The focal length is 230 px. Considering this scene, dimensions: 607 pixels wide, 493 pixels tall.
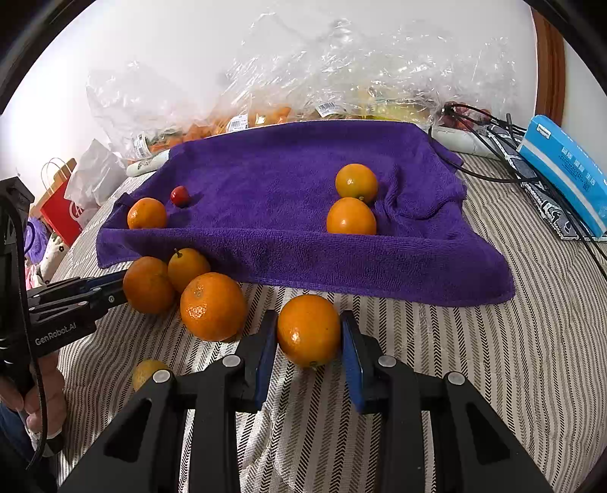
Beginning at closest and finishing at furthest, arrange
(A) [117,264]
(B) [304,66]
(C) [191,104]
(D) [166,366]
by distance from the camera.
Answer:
(D) [166,366] < (A) [117,264] < (B) [304,66] < (C) [191,104]

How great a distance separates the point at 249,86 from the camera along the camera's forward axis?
1.058ft

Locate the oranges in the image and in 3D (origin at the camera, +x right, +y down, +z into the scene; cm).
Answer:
(308, 329), at (0.0, 3.2, 10.0)

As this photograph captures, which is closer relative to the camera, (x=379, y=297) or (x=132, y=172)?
(x=379, y=297)

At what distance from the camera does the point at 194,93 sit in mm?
335

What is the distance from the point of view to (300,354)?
98 mm

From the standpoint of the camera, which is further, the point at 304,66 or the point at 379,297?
the point at 304,66

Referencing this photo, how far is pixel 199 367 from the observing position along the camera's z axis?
0.391 feet

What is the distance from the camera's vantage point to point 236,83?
0.321 metres

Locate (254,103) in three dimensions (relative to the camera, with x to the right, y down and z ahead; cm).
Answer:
(-9.5, -27.4, 34.0)

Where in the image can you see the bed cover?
(511, 360)

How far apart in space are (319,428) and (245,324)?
0.076 m

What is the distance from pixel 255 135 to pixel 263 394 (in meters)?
0.303

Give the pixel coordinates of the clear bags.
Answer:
(341, 67)

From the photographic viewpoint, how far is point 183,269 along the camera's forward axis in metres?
0.135

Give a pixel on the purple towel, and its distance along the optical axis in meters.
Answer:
[287,212], 0.192 meters

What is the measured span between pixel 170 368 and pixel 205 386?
0.077 meters

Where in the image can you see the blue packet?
(565,170)

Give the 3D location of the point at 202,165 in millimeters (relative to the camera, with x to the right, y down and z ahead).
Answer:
(-153, -133, 292)

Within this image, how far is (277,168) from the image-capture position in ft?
0.822

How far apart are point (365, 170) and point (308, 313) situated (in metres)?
0.121

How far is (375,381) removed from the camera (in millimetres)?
71
